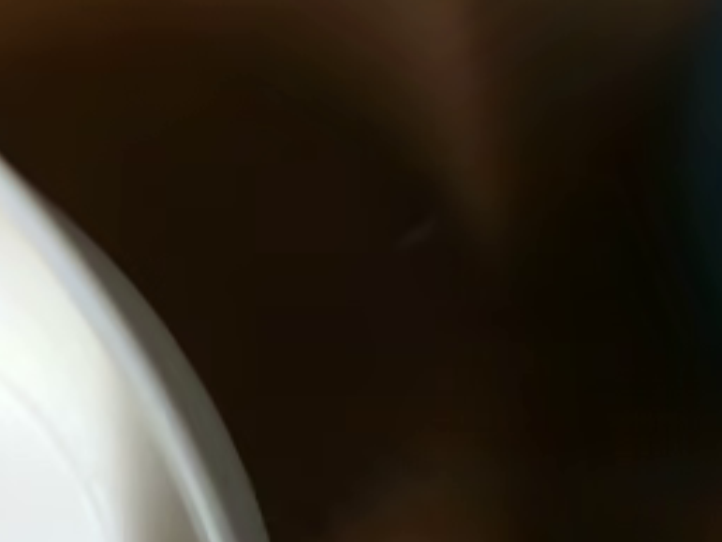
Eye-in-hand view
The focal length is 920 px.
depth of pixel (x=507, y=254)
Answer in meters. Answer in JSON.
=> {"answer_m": 0.248}
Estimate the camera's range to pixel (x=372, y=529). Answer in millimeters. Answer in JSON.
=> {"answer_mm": 225}
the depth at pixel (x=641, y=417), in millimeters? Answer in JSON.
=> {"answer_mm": 241}
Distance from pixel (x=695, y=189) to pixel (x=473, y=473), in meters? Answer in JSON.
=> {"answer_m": 0.099}
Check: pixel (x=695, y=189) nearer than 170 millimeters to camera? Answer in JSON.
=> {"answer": false}
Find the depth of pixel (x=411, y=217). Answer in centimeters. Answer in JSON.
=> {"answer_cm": 24.6}
